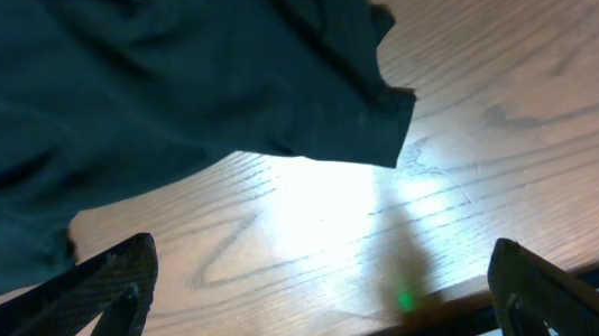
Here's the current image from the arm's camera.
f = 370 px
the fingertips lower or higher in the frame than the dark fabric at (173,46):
lower
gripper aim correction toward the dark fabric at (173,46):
11 cm left / 2 cm up
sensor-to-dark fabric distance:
26 cm
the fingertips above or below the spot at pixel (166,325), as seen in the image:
above
